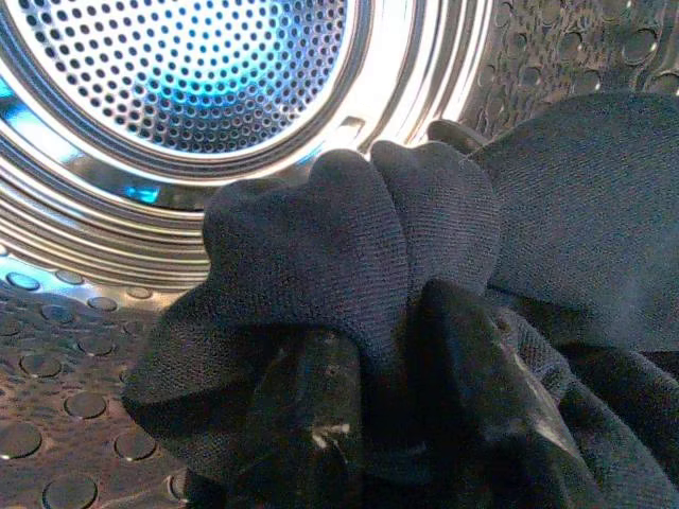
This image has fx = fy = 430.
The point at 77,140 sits 42.2cm from the camera.
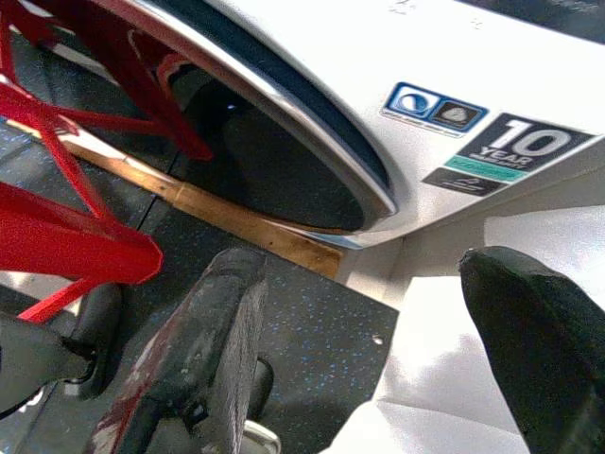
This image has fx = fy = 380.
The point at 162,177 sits 67.5cm from the camera.
